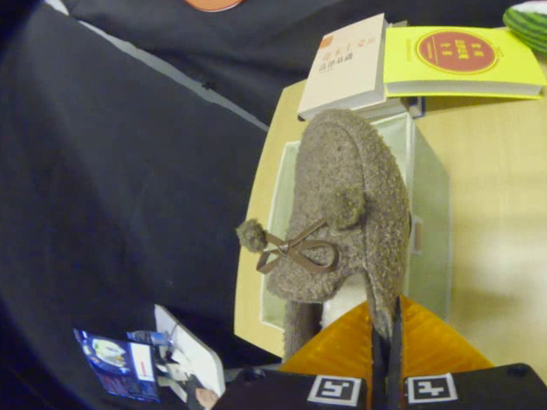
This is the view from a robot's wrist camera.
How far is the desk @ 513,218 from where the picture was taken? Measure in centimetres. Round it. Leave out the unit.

28

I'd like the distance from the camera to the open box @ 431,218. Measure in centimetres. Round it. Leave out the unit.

28

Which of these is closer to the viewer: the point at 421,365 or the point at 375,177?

point at 421,365

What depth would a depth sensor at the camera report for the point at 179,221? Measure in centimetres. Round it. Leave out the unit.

101

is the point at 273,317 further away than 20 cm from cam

yes

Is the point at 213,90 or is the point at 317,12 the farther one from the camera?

point at 213,90

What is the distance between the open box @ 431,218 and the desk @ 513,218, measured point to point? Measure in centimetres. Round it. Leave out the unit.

14

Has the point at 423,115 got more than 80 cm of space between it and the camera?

no

